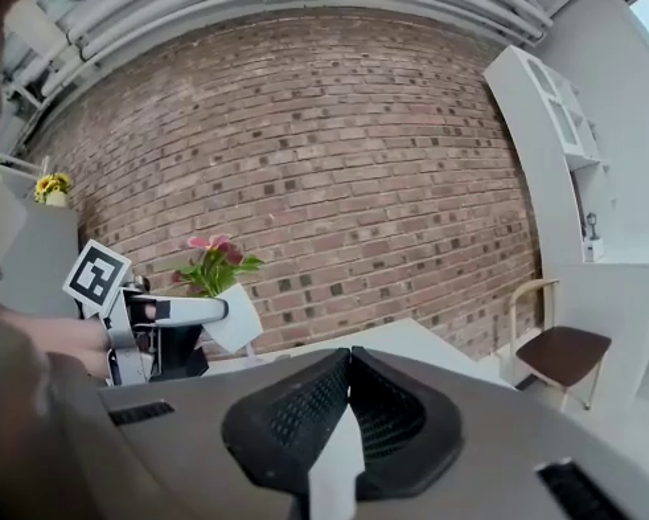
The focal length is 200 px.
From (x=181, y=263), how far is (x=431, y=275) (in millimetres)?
983

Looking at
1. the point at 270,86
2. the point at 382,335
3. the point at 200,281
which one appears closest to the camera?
the point at 200,281

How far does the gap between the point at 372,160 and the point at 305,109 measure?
354 mm

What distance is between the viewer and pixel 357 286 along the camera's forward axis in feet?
2.369

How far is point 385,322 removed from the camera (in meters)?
0.726

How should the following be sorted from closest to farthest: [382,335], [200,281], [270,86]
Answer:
[200,281]
[382,335]
[270,86]

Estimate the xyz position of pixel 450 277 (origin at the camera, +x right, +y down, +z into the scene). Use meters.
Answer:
(0.521, 0.077, 0.730)

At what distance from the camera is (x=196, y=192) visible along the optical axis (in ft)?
2.307

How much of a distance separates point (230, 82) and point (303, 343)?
45.64 inches

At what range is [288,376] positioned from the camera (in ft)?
0.253

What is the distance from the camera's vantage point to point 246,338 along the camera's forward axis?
9.48 inches

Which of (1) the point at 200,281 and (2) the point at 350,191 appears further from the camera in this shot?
(2) the point at 350,191

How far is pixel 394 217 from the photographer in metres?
0.720

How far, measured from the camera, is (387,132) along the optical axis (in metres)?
0.711

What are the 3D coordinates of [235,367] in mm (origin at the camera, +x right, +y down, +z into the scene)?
(-314, 368, 636)

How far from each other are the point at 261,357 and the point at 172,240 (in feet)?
1.829

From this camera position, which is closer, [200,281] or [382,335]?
[200,281]

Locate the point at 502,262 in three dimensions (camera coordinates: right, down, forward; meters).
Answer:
(0.858, 0.021, 0.737)

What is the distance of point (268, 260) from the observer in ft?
2.342

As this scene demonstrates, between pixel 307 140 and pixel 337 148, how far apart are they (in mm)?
123

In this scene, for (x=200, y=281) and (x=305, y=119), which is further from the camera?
(x=305, y=119)

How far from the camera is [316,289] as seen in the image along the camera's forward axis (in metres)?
0.720

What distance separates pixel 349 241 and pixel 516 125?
1.069 metres
